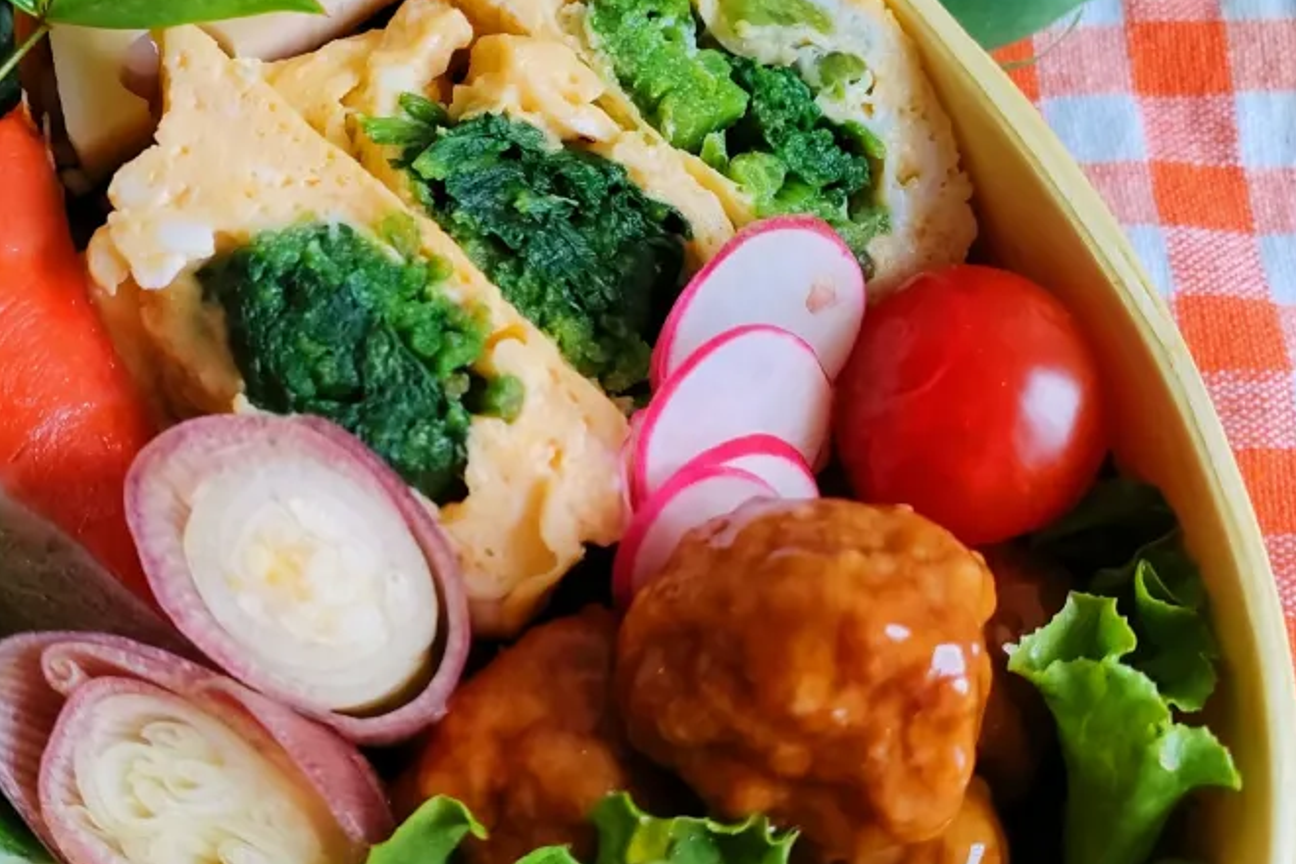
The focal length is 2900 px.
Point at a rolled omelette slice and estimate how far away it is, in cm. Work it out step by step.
Position in the image: (312, 181)
Endpoints: (153, 145), (612, 539)
Span in the image = sqrt((612 - 153)^2 + (539 - 145)^2) = 605 px
Physical span: about 6.2 cm
Distance = focal length * physical span / span in the image = 2900 * 6.2 / 605 = 29.7 cm
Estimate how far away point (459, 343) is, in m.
0.29
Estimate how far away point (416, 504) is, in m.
0.29
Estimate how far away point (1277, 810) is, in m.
0.28
